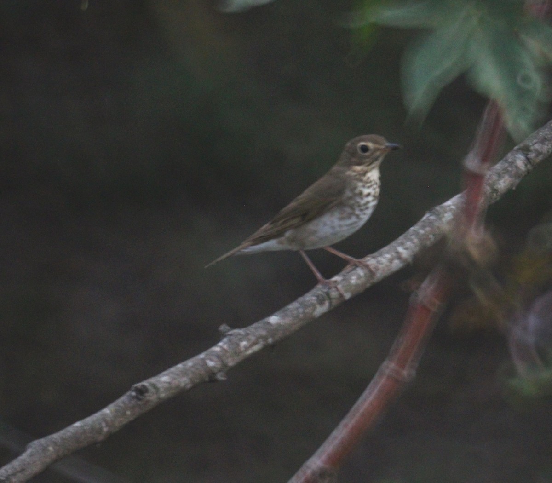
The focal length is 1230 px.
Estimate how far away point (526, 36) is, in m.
0.43
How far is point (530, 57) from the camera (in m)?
0.43
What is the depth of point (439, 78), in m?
0.43
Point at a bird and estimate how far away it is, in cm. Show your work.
Position in the image: (326, 207)
Edges: (205, 267), (397, 144)
Size in the image = √((397 - 205)² + (267 - 144)²) = 228 px
Physical size ≈ 17.0 cm
Distance = focal length × physical size / size in the image = 1230 × 17.0 / 228 = 91.7 cm
